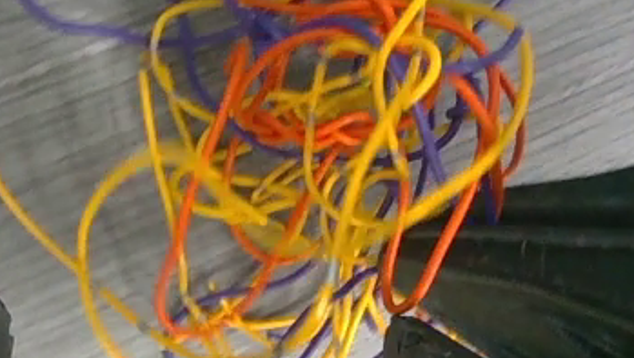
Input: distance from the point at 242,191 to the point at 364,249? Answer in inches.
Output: approx. 1.3 inches
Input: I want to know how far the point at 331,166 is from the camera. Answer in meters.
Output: approx. 0.158 meters
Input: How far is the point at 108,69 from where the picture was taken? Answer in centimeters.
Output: approx. 15.6 centimeters
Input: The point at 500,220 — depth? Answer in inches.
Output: approx. 5.7 inches
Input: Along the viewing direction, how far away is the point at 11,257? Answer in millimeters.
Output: approx. 158 millimeters
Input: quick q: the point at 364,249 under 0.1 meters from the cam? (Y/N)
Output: N
